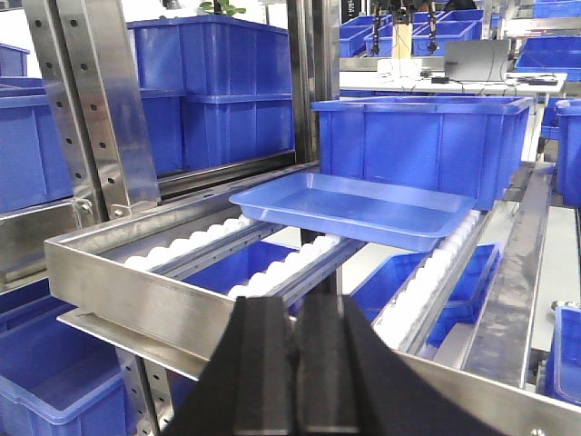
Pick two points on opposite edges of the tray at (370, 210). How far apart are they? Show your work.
Physical size ~ 32.4 cm
Edges: (249, 190), (457, 226)
Apparent size = sqrt((457 - 249)**2 + (226 - 190)**2) = 211 px
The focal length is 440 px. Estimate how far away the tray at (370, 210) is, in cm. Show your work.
Distance from the camera = focal length * physical size / apparent size = 440 * 32.4 / 211 = 67.6 cm
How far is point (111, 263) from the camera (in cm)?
46.2
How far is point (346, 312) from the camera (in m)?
0.106
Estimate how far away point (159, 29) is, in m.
0.916
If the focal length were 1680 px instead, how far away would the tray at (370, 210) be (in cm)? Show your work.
Distance from the camera = focal length * physical size / apparent size = 1680 * 32.4 / 211 = 258.0 cm
